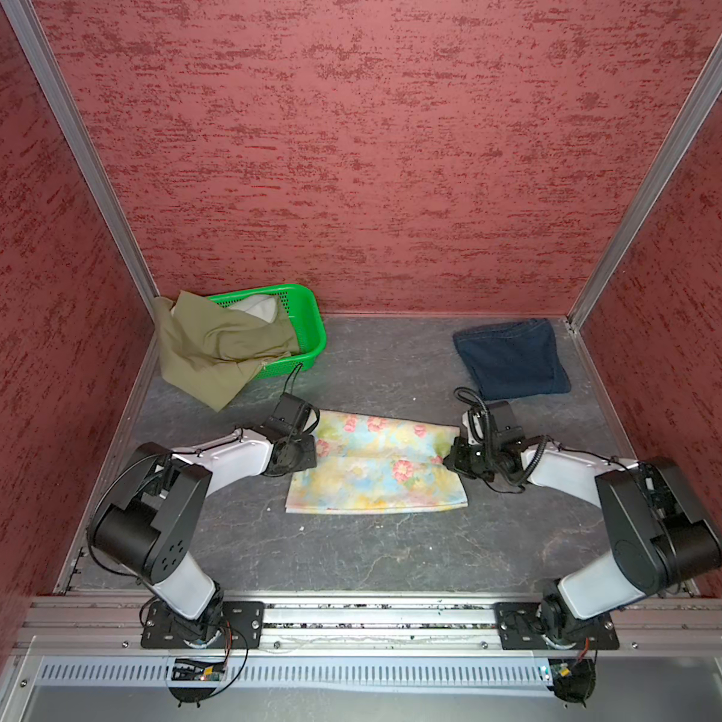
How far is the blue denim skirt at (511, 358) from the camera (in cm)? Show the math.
Actual size ≈ 22.1 cm
Opposite edges: (466, 364), (556, 353)
Apparent size = √((556 − 466)² + (364 − 353)²) = 91 px
Focal length ≈ 440 px
Depth = focal length × actual size / apparent size = 440 × 22.1 / 91 = 106.9 cm
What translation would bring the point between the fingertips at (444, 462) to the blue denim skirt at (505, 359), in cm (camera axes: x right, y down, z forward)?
19.2, -22.5, 17.0
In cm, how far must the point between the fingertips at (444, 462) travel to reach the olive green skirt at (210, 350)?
65.2
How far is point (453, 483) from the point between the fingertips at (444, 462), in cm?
6.8
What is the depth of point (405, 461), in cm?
93.9
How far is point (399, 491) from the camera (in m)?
0.901
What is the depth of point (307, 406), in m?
0.788
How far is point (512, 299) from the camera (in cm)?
123.0
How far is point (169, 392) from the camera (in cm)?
107.0
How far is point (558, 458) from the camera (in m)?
0.612
